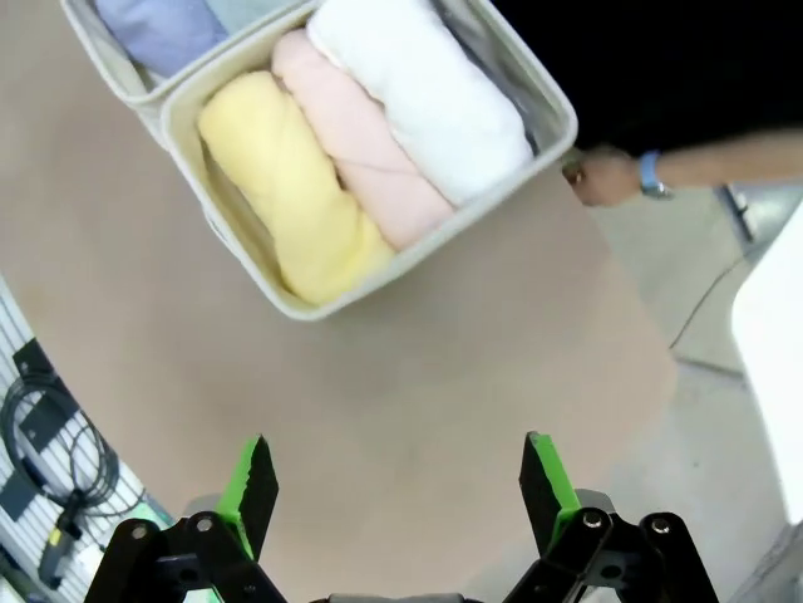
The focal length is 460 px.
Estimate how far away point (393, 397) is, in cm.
47.0
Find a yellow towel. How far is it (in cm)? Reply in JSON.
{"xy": [257, 135], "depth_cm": 35.7}
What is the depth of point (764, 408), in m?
0.564
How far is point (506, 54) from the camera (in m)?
0.348
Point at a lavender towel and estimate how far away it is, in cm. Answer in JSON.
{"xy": [166, 34], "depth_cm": 33.7}
